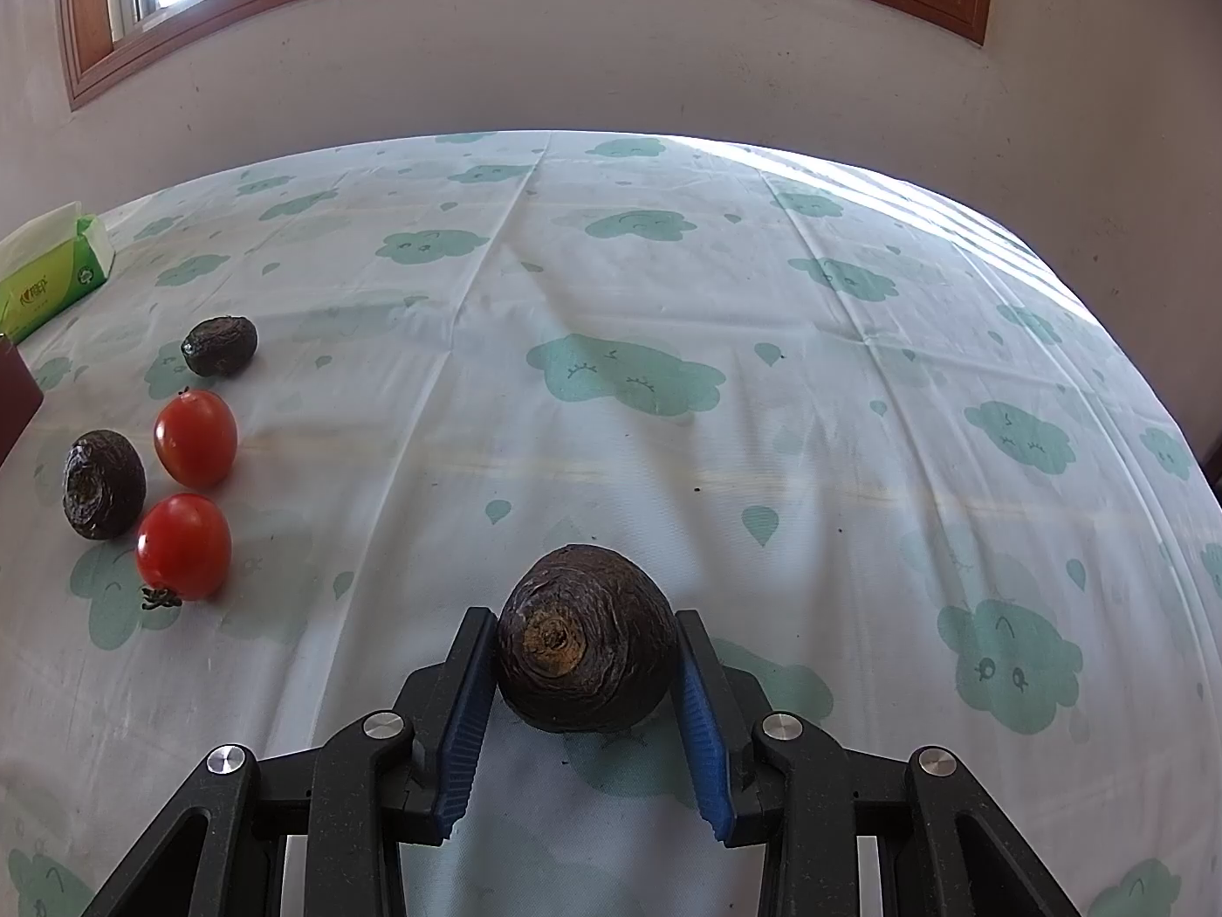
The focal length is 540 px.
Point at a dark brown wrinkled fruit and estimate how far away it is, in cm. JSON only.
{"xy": [588, 648], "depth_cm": 10.1}
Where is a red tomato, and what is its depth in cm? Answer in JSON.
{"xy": [195, 431], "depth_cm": 14.3}
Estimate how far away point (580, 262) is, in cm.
25.2
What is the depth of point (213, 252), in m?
0.294
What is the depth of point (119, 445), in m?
0.139
